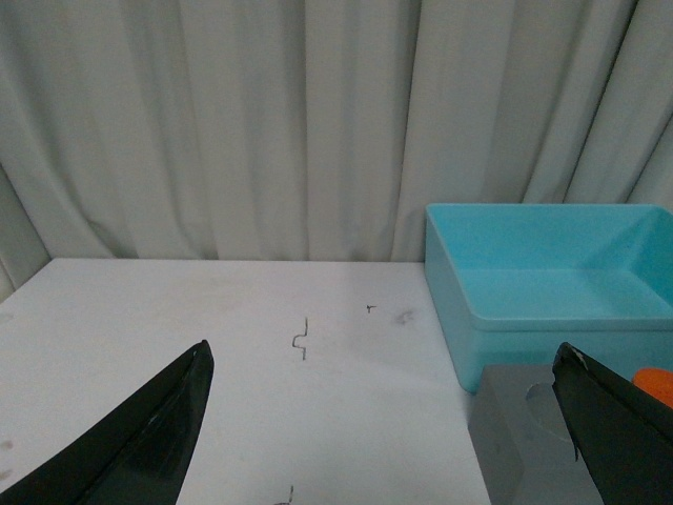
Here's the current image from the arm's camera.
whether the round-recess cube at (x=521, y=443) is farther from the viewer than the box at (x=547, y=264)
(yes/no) No
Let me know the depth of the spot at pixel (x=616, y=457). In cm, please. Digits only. 8.0
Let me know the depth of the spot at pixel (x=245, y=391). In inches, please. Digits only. 16.4
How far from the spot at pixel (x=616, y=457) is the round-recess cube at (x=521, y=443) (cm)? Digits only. 22.5
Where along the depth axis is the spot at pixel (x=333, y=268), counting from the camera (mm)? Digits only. 603
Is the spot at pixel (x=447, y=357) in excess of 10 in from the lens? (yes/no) Yes
